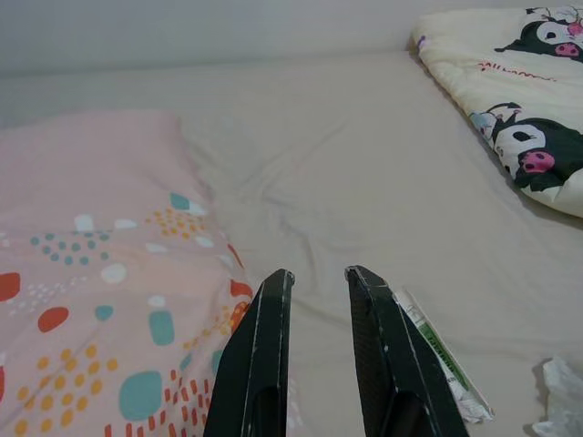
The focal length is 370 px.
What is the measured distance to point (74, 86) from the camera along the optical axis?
2.724 ft

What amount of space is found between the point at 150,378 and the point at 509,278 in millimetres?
424

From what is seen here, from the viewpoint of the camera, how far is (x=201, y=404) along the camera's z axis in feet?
0.807

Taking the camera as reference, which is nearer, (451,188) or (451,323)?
(451,323)

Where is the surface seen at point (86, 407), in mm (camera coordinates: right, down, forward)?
(-128, 118, 232)

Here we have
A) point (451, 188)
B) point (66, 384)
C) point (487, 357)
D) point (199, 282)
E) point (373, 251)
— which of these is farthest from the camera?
point (451, 188)

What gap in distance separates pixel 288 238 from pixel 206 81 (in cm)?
50.0

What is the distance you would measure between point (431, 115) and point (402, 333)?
738 mm

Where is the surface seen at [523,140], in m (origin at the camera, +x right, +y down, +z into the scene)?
(0.360, -0.121, 0.581)

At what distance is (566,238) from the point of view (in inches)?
19.92

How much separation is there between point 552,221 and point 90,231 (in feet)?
1.913

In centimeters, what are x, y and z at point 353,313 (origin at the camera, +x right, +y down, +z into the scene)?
(1.7, 2.6, 10.3)

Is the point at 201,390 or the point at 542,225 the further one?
the point at 542,225

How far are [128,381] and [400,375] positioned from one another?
23.2 cm

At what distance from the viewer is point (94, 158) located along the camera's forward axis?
43.7cm

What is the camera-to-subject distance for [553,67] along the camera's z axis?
75.4 cm

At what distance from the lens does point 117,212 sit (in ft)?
1.207

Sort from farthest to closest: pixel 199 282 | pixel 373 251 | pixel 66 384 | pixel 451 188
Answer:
pixel 451 188, pixel 373 251, pixel 199 282, pixel 66 384

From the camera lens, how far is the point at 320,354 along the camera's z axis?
39.4cm

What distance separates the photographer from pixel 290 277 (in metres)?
0.103

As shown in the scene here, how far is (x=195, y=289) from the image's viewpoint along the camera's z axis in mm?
309

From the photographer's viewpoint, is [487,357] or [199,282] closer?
[199,282]

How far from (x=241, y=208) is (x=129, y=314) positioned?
0.949ft
